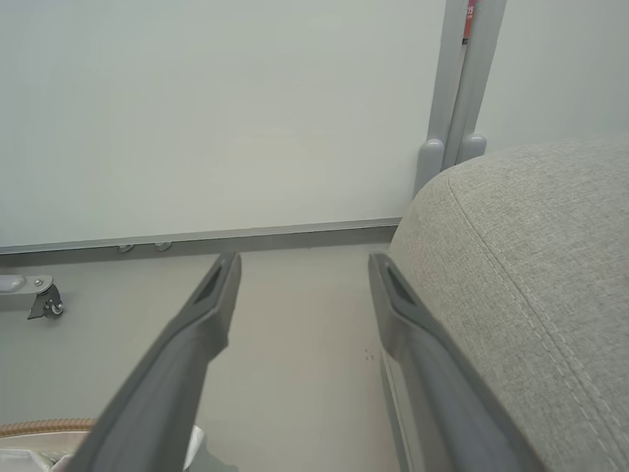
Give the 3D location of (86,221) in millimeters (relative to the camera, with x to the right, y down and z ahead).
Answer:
(-477, -31, 646)

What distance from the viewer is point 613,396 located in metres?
0.13

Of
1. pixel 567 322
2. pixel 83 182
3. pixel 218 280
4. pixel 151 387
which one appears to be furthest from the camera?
pixel 83 182

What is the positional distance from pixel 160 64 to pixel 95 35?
0.308ft

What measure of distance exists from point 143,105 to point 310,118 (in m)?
0.27

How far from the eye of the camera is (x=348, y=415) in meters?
0.44

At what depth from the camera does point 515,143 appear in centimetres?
56.7

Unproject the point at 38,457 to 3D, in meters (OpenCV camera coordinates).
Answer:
(-0.296, 0.237, 0.300)

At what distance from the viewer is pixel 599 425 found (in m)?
0.12

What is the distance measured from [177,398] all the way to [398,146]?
56.3 cm

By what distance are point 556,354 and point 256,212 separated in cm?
55.1

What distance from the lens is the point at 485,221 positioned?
0.756ft

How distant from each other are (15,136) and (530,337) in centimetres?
76.9

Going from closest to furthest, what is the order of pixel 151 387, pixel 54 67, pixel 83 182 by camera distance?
pixel 151 387 → pixel 54 67 → pixel 83 182

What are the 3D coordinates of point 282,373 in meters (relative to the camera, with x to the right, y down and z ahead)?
(-0.051, 0.216, 0.496)

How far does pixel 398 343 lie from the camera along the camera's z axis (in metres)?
0.08

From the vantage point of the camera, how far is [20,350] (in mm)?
554

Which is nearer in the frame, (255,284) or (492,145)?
(492,145)

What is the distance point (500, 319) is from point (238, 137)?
48.5 centimetres

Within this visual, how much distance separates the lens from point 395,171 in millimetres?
595

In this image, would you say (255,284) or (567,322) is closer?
(567,322)

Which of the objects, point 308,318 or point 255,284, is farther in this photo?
point 255,284

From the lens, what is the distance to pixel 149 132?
542mm
